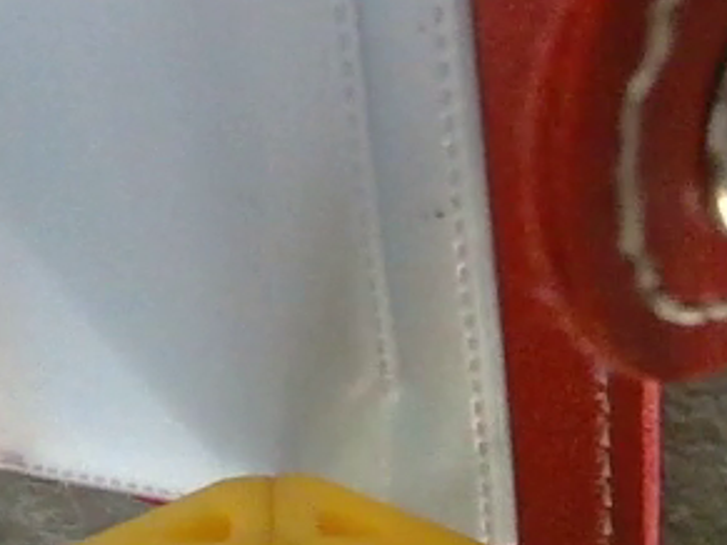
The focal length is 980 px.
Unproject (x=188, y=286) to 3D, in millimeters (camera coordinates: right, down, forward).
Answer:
(-17, 1, 95)

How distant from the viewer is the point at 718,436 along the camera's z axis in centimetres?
8.3

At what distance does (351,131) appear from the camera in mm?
81

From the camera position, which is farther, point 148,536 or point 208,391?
point 208,391

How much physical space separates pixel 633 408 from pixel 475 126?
2.6 cm

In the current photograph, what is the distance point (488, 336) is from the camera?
85 millimetres

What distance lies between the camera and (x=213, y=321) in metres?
0.095

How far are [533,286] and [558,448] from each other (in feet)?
0.051

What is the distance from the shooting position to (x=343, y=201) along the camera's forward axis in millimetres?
84

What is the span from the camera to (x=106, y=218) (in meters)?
0.095

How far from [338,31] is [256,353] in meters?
0.033

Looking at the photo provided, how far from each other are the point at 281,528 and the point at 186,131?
1.38 inches

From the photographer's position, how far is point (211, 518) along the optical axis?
83mm

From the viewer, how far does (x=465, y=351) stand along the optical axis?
3.39 inches

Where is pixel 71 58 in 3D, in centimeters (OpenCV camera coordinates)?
(-2.8, -2.0, 8.9)

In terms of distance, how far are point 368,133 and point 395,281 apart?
0.53 inches

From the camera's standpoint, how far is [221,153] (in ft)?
0.285

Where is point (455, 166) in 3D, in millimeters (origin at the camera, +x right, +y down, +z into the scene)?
(7, -9, 79)
